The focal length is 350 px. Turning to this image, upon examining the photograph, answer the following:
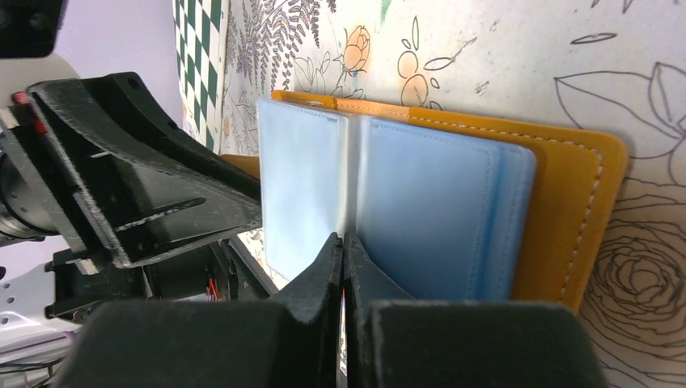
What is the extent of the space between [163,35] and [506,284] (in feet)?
2.22

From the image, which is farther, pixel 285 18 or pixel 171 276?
pixel 171 276

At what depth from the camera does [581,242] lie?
74mm

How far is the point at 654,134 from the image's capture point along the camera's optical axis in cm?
6.3

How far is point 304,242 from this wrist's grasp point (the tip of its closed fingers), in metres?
0.02

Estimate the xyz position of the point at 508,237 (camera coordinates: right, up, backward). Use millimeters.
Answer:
(39, -9, -83)

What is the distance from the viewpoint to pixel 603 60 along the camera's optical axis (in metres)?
0.07

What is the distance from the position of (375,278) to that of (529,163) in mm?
47

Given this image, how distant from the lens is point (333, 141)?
0.455 feet

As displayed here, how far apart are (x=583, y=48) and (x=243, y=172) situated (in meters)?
0.17

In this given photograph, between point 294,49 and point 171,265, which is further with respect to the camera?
point 171,265

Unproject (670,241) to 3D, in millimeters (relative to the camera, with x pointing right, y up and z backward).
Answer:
(59, -8, -63)

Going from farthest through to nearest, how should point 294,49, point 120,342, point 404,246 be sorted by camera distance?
point 294,49 > point 404,246 > point 120,342

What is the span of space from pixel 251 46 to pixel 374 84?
0.15m

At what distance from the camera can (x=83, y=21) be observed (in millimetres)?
530

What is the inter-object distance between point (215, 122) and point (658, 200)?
14.11 inches

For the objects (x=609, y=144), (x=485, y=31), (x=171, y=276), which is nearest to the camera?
(x=609, y=144)

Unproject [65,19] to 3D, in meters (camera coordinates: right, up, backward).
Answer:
(-0.421, 0.268, -0.520)

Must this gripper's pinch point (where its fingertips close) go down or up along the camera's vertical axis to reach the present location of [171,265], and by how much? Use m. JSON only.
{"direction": "down", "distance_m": 0.057}

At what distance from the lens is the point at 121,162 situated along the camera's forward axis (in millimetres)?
176

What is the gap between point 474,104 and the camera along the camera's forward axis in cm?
9.5

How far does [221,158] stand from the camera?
0.21 meters

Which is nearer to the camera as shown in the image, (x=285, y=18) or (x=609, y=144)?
(x=609, y=144)

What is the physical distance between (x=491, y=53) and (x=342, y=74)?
0.07 m

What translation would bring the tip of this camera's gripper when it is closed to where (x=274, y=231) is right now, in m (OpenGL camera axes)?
(-0.035, 0.002, -0.026)

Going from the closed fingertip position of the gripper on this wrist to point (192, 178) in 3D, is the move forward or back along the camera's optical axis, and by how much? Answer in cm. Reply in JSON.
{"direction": "forward", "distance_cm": 3.0}

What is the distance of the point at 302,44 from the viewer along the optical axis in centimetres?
17.7
